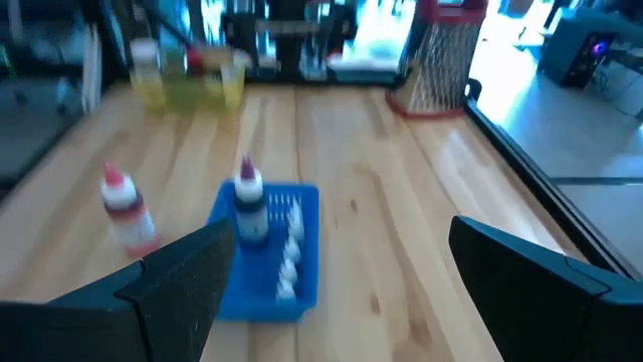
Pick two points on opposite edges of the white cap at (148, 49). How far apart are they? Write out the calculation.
Actual size ≈ 4.4 cm
Edge pixels: (131, 49), (158, 49)
Apparent size = 158 - 131 = 27 px
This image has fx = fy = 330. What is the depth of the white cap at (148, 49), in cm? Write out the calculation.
Distance from the camera = focal length * actual size / apparent size = 330 * 4.4 / 27 = 53.8 cm
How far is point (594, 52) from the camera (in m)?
2.743
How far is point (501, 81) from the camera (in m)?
2.994
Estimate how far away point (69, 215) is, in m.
0.403
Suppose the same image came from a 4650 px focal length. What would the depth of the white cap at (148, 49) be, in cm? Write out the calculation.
Distance from the camera = focal length * actual size / apparent size = 4650 * 4.4 / 27 = 757.8 cm
